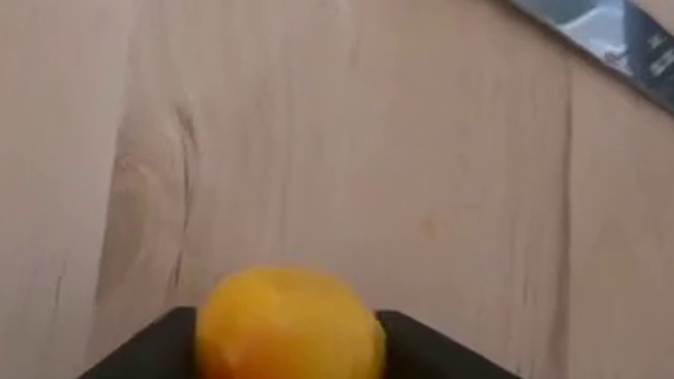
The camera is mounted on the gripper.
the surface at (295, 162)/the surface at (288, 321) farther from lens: the surface at (295, 162)
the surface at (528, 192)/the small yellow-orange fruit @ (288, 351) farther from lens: the surface at (528, 192)
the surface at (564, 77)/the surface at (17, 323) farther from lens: the surface at (564, 77)
